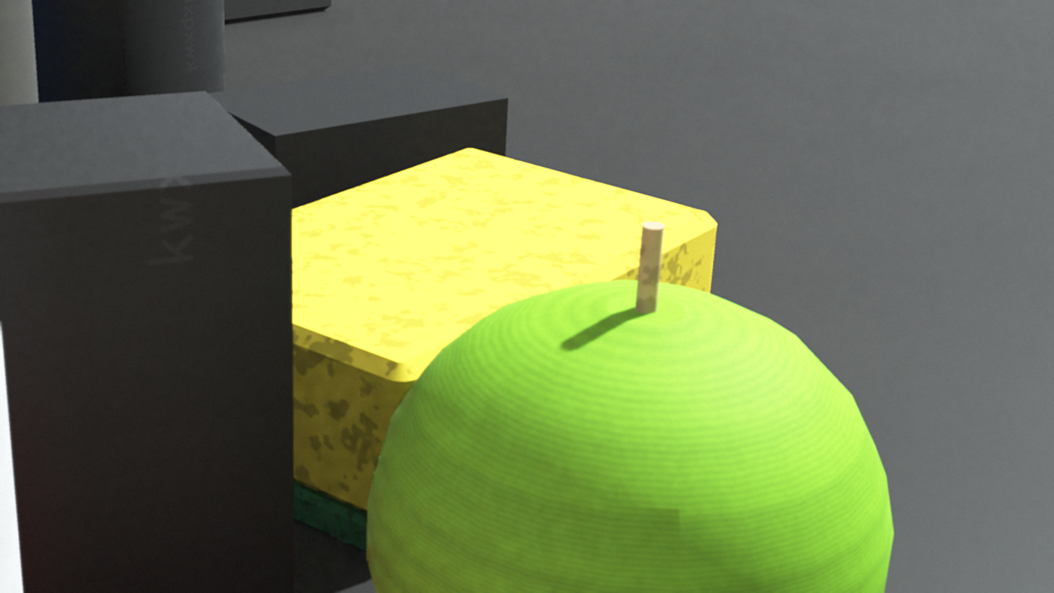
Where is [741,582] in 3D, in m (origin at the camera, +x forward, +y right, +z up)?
(0.162, 0.022, -0.029)

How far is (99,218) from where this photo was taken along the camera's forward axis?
167 millimetres

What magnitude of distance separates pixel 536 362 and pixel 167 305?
41 mm

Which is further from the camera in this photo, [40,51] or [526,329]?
[40,51]

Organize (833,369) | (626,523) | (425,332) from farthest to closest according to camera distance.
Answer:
(833,369), (425,332), (626,523)

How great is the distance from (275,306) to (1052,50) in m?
0.452

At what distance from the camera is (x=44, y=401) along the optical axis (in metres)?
0.172

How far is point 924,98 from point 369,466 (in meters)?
0.317

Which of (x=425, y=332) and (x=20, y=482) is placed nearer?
(x=20, y=482)

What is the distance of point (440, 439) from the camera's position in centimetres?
17.3

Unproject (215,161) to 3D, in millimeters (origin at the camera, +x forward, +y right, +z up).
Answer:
(175, -34, 15)

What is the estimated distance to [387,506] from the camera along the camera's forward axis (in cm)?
17.8

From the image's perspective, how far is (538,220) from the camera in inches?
11.01

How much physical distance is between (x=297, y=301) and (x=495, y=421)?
7.9 centimetres

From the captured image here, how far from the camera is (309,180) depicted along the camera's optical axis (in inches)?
12.84

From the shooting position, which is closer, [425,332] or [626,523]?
[626,523]

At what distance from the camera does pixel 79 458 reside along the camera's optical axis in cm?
17.6

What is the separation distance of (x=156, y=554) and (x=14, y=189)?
0.047 m

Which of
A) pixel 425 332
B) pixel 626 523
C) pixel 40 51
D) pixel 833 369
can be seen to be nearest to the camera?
pixel 626 523

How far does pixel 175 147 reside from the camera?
17.9 cm

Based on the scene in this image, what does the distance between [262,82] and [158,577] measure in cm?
30.6

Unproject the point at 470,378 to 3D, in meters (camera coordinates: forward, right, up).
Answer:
(0.176, -0.006, -0.009)

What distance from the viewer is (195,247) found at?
17.3 centimetres
